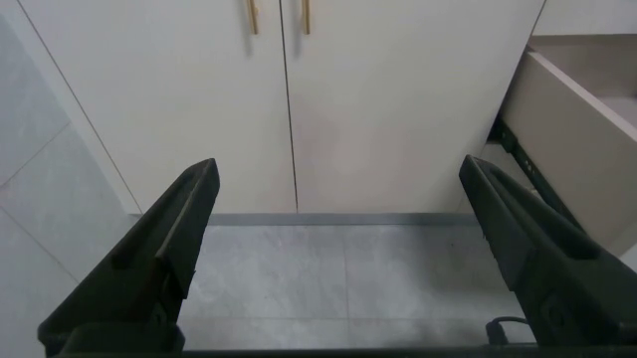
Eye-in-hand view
Input: What's the range from the camera to the surface at (45, 59), in inches? Roughly is fine. Format: JSON
Output: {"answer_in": 21}
Input: Tell me the distance from the viewpoint to the surface at (625, 76). [inches] Roughly is fine. Format: JSON
Output: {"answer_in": 28}
Input: What depth would a depth sensor at the camera report for the floor at (338, 268), in inches? Roughly is fine. Format: JSON
Output: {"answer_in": 33}
Input: From where this photo was taken, how far away is the surface at (344, 80), in inches? Roughly is fine. Format: JSON
Output: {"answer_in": 23}
Input: How far is the surface at (515, 67) from me, looking through this camera, in inches? Roughly is fine. Format: JSON
Output: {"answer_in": 23}
Input: Range to the surface at (571, 135), in inches? Roughly is fine. Format: JSON
Output: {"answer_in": 19}
Input: How far is the surface at (63, 203) to the floor at (338, 268), in inches? Roughly is fine. Format: JSON
Output: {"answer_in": 24}
